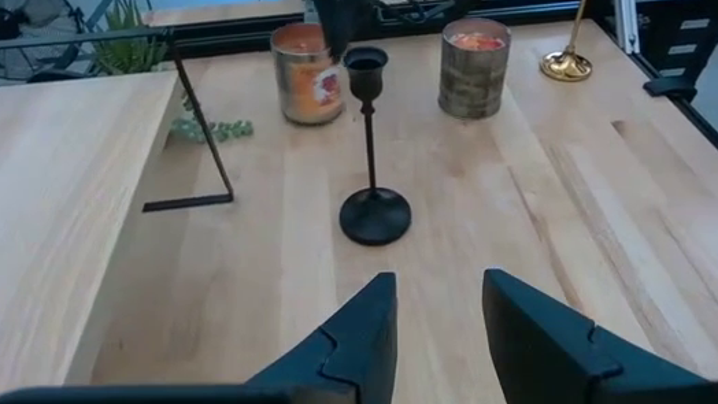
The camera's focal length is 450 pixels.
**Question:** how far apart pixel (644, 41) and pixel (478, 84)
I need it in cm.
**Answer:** 43.7 cm.

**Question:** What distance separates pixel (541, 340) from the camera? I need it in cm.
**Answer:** 7.0 cm.

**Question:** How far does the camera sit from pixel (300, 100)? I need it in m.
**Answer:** 0.524 m.

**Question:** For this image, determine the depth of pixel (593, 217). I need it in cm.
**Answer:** 40.9 cm.

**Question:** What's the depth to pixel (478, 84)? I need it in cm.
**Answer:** 49.3 cm.

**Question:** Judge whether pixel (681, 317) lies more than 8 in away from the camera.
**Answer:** Yes.

